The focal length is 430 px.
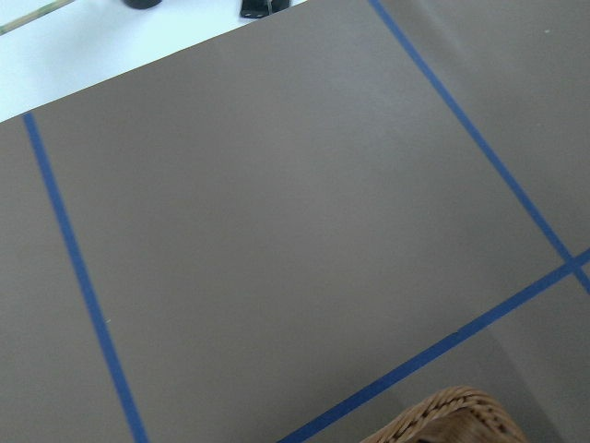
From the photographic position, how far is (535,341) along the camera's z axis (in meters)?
0.38

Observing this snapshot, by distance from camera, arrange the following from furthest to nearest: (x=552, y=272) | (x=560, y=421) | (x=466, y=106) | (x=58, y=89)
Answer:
(x=58, y=89) → (x=466, y=106) → (x=552, y=272) → (x=560, y=421)

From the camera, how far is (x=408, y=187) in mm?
426

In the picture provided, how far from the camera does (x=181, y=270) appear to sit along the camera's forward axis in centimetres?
38.2

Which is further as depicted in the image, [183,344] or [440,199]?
[440,199]

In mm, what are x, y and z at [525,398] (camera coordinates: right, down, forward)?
(193, 146, 356)

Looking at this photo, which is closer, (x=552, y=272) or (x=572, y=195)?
(x=552, y=272)

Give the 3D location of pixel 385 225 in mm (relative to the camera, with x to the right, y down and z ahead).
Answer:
(87, 2, 409)

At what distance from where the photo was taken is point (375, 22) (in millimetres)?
505

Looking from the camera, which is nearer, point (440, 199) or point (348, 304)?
point (348, 304)

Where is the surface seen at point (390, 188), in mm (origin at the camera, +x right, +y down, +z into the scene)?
(94, -34, 424)

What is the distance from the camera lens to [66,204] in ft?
1.31

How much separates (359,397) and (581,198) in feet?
0.99

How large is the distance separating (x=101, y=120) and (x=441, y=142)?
1.149 ft

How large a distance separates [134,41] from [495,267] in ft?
1.81

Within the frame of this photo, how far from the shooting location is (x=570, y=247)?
41.0 cm

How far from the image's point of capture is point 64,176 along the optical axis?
410 mm

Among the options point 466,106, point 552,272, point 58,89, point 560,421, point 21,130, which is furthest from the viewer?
point 58,89

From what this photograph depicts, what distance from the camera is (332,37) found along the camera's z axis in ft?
1.62

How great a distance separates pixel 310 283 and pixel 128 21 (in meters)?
0.49

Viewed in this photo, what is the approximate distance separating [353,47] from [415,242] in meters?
0.24

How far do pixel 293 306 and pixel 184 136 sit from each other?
204 mm

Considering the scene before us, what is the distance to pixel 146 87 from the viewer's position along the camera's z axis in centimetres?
45.4
